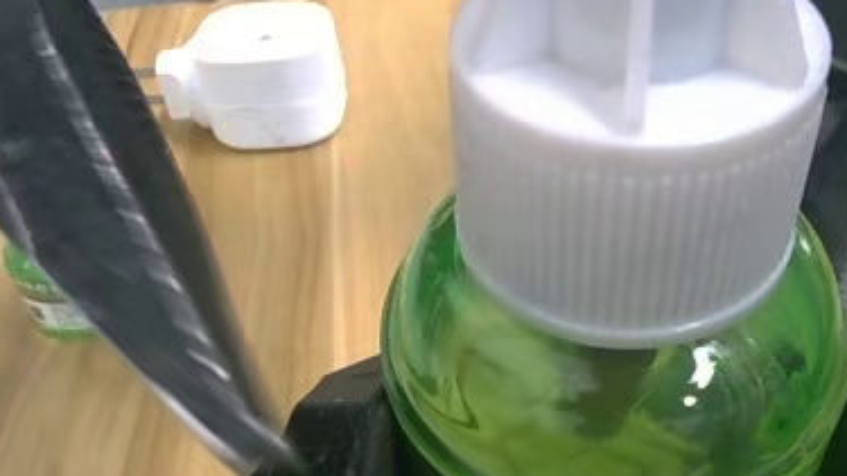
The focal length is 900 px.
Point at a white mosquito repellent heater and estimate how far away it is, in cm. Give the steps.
Pixel: (254, 75)
Edges: (161, 82), (344, 70)
Size in the image = √((344 - 161)² + (82 - 70)²) = 183 px
Real size ≈ 7.6 cm
Distance = focal length · real size / size in the image = 900 · 7.6 / 183 = 37.4 cm
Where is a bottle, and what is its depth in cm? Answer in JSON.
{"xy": [613, 416], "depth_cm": 6.7}
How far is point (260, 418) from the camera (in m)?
0.066
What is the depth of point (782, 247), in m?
0.064
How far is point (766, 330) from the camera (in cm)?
6.9
